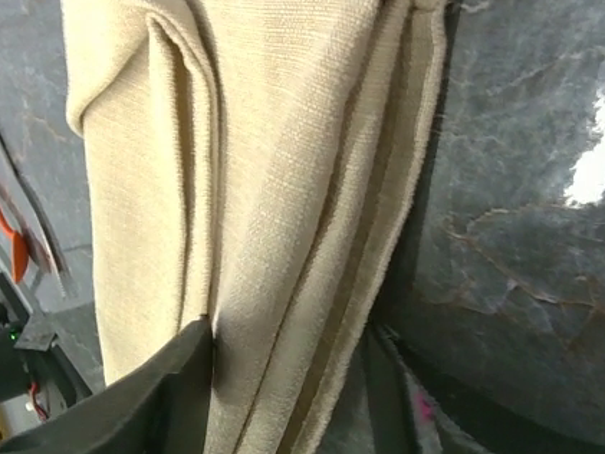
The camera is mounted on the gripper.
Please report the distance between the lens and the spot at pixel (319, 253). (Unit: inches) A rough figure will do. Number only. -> 5
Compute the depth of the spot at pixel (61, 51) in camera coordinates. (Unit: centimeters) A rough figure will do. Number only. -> 29
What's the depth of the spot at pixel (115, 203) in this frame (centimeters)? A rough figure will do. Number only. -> 22
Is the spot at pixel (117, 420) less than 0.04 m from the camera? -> No.
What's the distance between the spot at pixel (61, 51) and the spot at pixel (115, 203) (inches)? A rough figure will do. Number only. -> 5
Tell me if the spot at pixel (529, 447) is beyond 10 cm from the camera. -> No.
